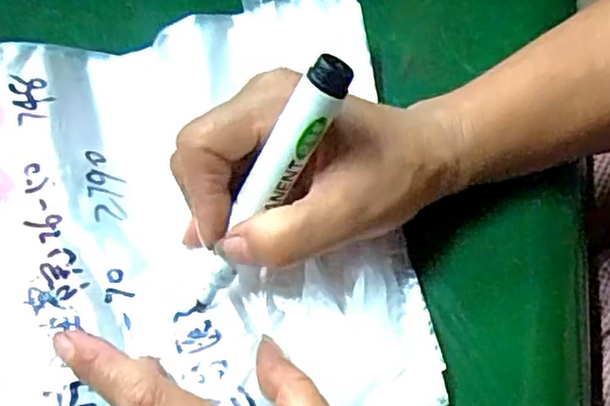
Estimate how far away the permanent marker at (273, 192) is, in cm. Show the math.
Edges: (339, 59), (200, 307)
Real size across the line of sight ≈ 11.1 cm
Size in the image = √((339 − 200)² + (307 − 59)²) = 284 px
Focal length ≈ 660 px
Depth = focal length × real size / size in the image = 660 × 11.1 / 284 = 25.8 cm
